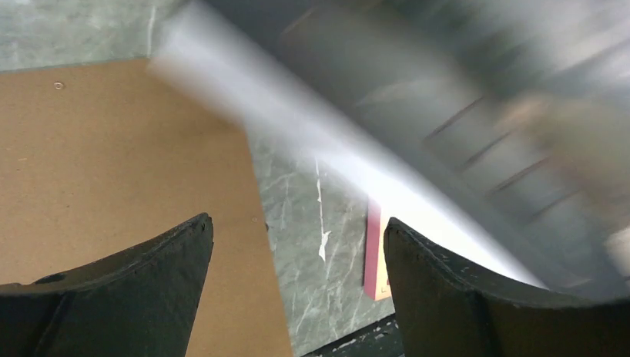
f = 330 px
* **less depth (the point at (54, 18) vs the point at (379, 324)):** The point at (54, 18)
* **distance from camera to the point at (153, 305):** 0.09 metres
* **depth reading for the point at (153, 135):** 0.24 metres
* **the point at (410, 294) camera depth:** 0.11 metres
* **lens-to-point at (192, 128) distance:** 0.25 metres
